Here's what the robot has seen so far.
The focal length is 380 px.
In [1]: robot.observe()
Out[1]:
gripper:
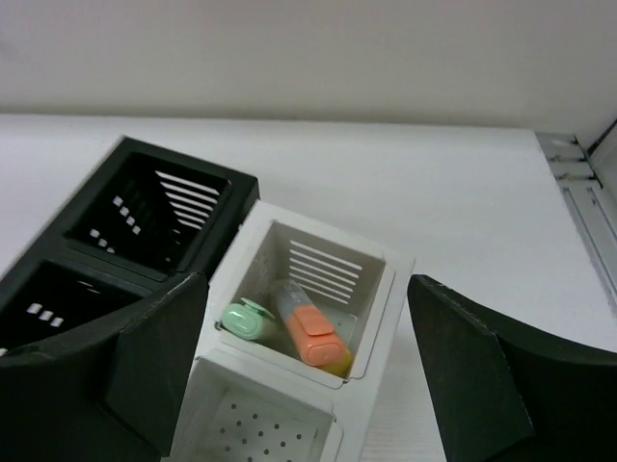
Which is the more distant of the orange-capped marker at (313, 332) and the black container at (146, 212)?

The black container.

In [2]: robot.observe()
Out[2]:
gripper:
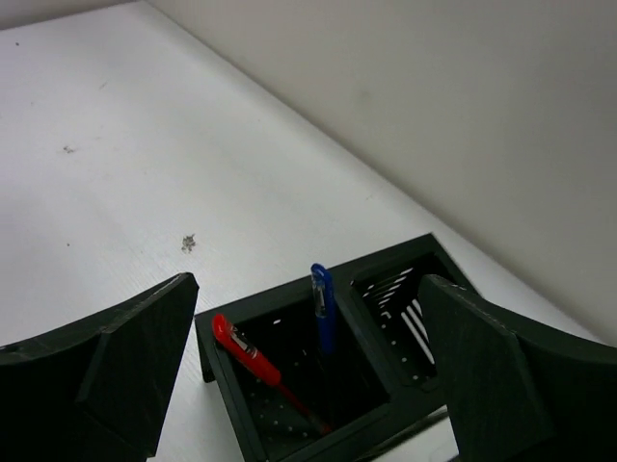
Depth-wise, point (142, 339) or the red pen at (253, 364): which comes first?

Point (142, 339).

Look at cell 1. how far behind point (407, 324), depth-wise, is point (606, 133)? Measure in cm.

16 centimetres.

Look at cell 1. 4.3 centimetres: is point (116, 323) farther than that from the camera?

Yes.

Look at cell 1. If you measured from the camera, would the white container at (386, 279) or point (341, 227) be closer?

The white container at (386, 279).

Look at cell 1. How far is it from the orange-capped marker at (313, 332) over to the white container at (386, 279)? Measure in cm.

5 centimetres.

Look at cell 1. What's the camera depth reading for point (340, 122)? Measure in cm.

47 centimetres.

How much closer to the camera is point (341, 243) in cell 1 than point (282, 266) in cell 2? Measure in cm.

17 centimetres.

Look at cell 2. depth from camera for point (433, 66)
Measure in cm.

39 centimetres.

